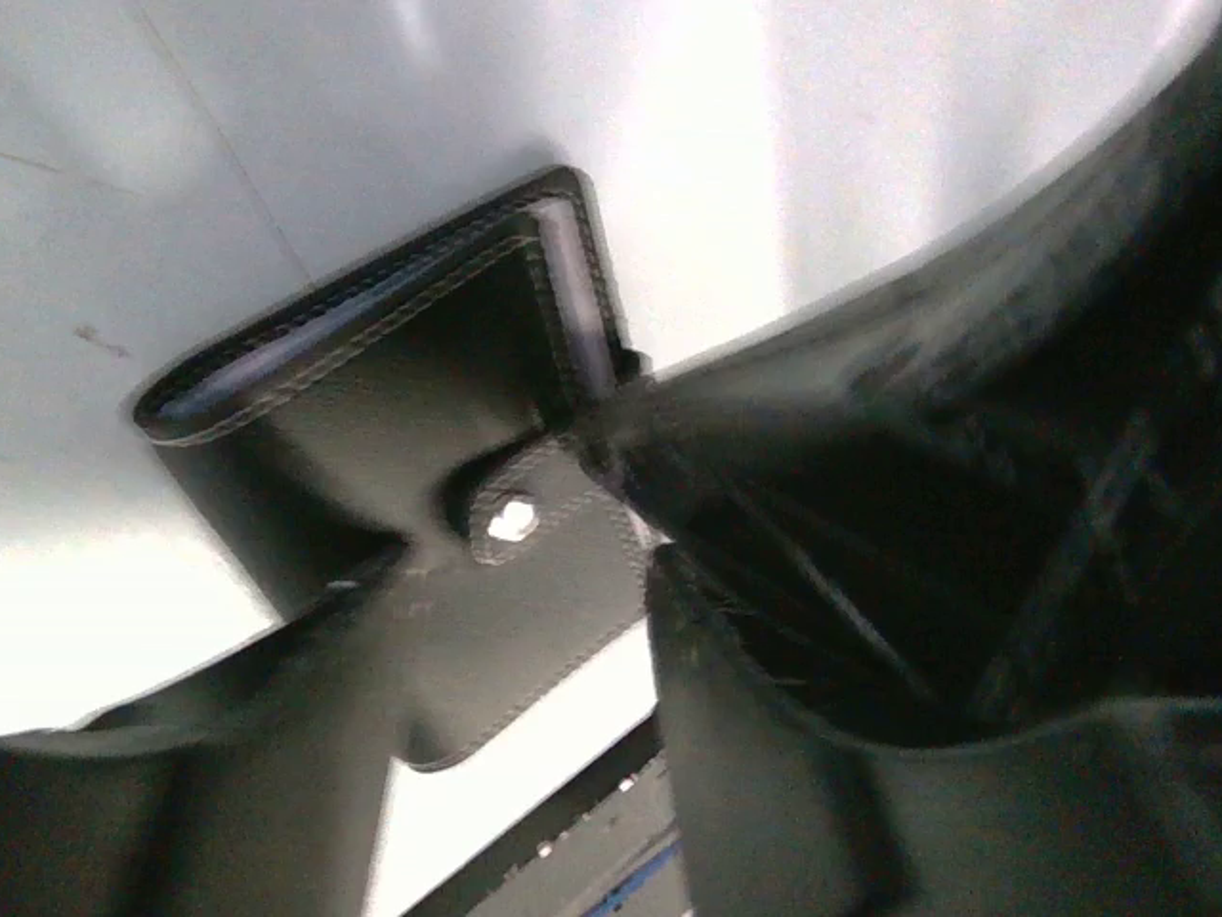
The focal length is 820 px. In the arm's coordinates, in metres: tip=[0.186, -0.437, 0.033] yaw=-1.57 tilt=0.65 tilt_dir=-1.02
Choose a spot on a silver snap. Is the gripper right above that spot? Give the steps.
Silver snap: pixel (514, 520)
Going straight down, the gripper lands at: (486, 530)
Gap right in the picture: about 0.007 m
Gap up in the picture: about -0.001 m
Picture right, in the arm's axes = (cos(yaw), sin(yaw)) = (cos(-1.57), sin(-1.57)) = (0.001, -1.000)
Picture up, in the arm's axes = (-sin(yaw), cos(yaw)) = (1.000, 0.001)
Move = gap right * picture right + gap up * picture up = 0.007 * (0.001, -1.000) + (-0.001) * (1.000, 0.001) = (-0.001, -0.007) m
Target = tip + move = (0.186, -0.437) + (-0.001, -0.007) = (0.185, -0.444) m
Length of the move = sqrt((-0.001)^2 + (-0.007)^2) = 0.007 m
Lined up (within 0.02 m)? 0.007 < 0.02, so yes
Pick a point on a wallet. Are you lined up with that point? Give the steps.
Wallet: pixel (358, 428)
Going straight down, the gripper lands at: (486, 530)
Gap right in the picture: about -0.022 m
Gap up in the picture: about 0.028 m
Picture right, in the arm's axes = (cos(yaw), sin(yaw)) = (cos(-1.57), sin(-1.57)) = (0.001, -1.000)
Picture up, in the arm's axes = (-sin(yaw), cos(yaw)) = (1.000, 0.001)
Move = gap right * picture right + gap up * picture up = -0.022 * (0.001, -1.000) + 0.028 * (1.000, 0.001) = (0.028, 0.022) m
Target = tip + move = (0.186, -0.437) + (0.028, 0.022) = (0.214, -0.415) m
Length of the move = sqrt(0.028^2 + 0.022^2) = 0.036 m
Lined up (within 0.02 m)? 0.036 >= 0.02, so no
